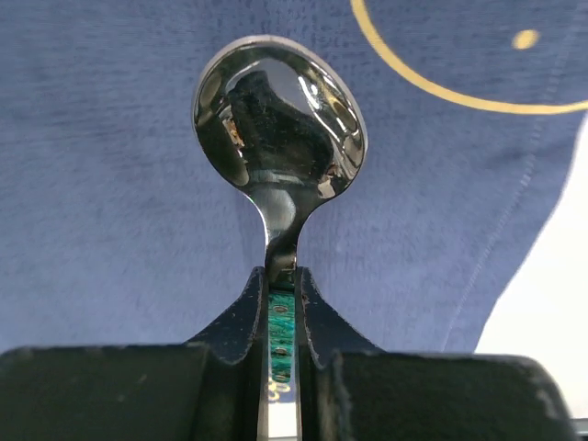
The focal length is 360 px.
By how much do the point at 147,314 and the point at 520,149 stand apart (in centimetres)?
21.1

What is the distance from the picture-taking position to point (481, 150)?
0.150m

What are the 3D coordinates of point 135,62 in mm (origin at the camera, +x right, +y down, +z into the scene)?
(-55, -56, 124)

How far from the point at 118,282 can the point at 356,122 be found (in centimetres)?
15.6

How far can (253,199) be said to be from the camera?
0.117m

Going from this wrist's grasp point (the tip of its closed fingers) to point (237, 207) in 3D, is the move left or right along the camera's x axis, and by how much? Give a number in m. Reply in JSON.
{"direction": "left", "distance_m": 0.022}

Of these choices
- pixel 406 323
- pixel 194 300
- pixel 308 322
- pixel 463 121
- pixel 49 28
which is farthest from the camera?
pixel 406 323

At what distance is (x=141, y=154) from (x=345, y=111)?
3.50 inches

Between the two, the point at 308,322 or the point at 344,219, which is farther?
the point at 344,219

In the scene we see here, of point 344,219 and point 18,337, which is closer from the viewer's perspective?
point 344,219

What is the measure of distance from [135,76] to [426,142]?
114 millimetres

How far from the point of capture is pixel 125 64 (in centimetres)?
12.4

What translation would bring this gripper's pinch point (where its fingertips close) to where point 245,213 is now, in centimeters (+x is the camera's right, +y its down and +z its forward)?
(-1.9, -2.5, 1.8)

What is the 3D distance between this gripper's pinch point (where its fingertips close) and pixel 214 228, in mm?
45

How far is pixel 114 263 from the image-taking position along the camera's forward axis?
0.184m

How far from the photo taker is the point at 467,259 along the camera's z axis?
19.2 centimetres

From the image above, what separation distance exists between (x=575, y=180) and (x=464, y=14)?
98 millimetres

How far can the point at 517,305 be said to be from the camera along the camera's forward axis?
0.722 feet

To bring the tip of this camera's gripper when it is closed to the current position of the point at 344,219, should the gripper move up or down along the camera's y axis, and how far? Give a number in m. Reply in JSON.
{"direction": "up", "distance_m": 0.022}

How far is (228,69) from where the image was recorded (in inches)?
3.76

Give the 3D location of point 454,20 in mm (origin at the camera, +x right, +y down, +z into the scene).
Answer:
(53, -68, 118)

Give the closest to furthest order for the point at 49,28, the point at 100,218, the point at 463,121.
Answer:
1. the point at 49,28
2. the point at 463,121
3. the point at 100,218

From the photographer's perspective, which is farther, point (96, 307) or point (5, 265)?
point (96, 307)

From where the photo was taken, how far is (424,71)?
129 millimetres

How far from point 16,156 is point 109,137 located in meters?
0.041

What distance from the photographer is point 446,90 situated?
5.24 inches

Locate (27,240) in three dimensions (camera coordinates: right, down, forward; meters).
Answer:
(-0.129, 0.008, 0.172)
